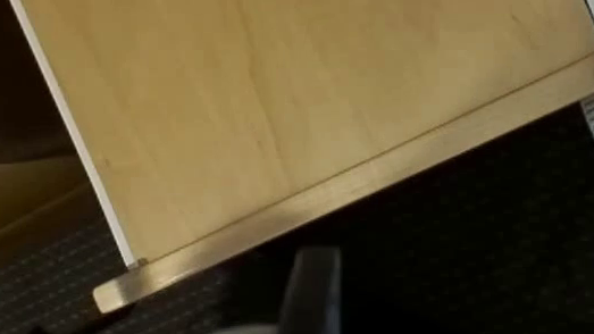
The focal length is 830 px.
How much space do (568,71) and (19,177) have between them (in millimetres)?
744

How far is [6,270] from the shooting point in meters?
1.618

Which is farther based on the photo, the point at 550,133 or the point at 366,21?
the point at 550,133

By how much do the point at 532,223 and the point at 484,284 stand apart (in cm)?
11.5

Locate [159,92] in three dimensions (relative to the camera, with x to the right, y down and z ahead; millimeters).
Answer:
(-85, -47, 549)

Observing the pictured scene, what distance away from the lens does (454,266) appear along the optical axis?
1182 millimetres

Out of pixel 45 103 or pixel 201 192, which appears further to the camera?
pixel 45 103

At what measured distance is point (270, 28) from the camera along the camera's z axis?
511mm

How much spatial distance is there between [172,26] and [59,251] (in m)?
1.102

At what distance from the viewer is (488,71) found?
45.6 centimetres

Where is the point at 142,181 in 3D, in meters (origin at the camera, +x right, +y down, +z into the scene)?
(-0.098, 0.010, 0.564)

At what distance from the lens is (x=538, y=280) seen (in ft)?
3.714

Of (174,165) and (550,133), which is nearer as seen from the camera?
(174,165)

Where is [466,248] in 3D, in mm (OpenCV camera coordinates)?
(243, 117, 1173)

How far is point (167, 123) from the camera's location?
0.550 meters

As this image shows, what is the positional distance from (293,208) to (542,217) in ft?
2.279

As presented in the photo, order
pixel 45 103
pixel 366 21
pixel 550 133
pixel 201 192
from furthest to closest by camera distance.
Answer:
pixel 550 133 > pixel 45 103 > pixel 201 192 > pixel 366 21

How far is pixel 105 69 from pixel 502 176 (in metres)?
0.709

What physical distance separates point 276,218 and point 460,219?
69.6 centimetres

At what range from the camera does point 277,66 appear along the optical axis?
512 mm

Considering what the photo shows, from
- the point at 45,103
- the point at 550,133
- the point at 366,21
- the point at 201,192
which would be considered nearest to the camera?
the point at 366,21

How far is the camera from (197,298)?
1.415 m

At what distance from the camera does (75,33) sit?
571 mm
